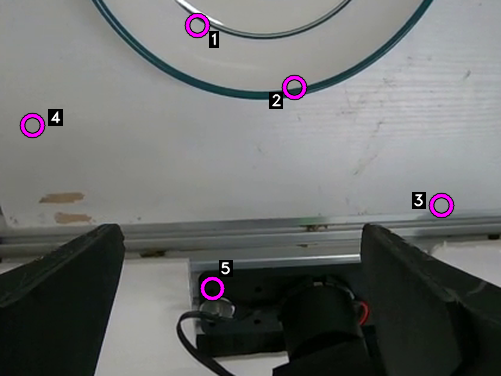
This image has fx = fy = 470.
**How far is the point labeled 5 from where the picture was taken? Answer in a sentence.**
The point labeled 5 has a depth from the camera of 39.7 cm.

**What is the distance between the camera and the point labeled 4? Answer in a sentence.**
The photo places the point labeled 4 at a depth of 30.2 cm.

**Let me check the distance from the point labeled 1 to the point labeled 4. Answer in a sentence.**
From the point labeled 1 to the point labeled 4 it is 13.0 cm.

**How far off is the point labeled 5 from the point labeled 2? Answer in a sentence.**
The real-world distance between the point labeled 2 and the point labeled 5 is approximately 20.2 cm.

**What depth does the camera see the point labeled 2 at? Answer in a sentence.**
In camera coordinates, the point labeled 2 has a depth of 26.7 cm.

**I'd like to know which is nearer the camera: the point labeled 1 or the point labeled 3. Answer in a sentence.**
Comparing the point labeled 1 with the point labeled 3, the nearer to the camera is the point labeled 1.

